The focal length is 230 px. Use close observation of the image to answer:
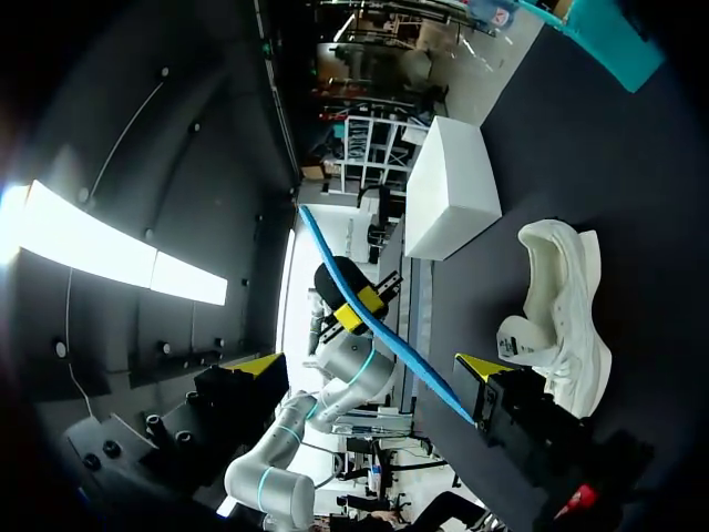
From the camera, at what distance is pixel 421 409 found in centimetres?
83.8

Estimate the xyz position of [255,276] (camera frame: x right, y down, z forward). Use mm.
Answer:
(-2553, 81, 4694)

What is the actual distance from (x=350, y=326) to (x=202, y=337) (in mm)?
3874

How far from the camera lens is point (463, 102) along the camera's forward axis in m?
2.099

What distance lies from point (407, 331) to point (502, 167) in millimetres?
996

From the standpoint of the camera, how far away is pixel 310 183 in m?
5.182

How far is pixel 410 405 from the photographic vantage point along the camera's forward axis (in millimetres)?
1117

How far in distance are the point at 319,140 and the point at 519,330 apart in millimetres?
3675

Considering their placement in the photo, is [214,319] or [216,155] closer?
[216,155]

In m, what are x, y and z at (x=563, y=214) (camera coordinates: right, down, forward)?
(0.313, -0.095, 0.275)

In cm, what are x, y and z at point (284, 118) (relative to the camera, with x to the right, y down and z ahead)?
(-152.1, -270.6, 321.0)

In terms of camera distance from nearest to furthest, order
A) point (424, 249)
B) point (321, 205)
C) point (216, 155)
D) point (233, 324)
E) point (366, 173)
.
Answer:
point (424, 249) → point (216, 155) → point (233, 324) → point (366, 173) → point (321, 205)

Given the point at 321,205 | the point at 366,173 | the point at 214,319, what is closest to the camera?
the point at 214,319

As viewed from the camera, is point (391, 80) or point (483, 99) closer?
point (483, 99)

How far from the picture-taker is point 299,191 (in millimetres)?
5154

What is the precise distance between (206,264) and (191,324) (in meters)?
0.968

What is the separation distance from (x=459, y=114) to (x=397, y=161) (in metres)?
1.979

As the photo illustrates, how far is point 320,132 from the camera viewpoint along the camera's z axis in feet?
9.871

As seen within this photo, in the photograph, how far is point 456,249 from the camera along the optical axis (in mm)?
689

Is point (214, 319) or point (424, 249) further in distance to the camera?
point (214, 319)

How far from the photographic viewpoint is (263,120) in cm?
274.3

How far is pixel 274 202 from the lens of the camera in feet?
16.352

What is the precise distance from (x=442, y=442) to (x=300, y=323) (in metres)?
4.567
